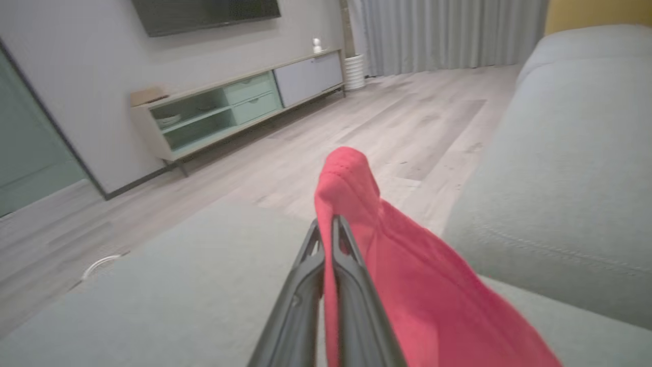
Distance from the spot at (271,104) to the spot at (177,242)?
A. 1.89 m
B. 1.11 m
A. 1.89 m

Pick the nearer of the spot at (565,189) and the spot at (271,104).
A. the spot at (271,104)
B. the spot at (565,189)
B. the spot at (565,189)

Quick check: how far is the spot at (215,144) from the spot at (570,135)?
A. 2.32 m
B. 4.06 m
A. 2.32 m

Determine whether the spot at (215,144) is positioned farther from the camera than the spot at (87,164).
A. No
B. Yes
B. Yes

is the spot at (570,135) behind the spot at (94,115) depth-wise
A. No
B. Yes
A. No

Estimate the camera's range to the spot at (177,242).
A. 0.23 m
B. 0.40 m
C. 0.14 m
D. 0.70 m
B. 0.40 m

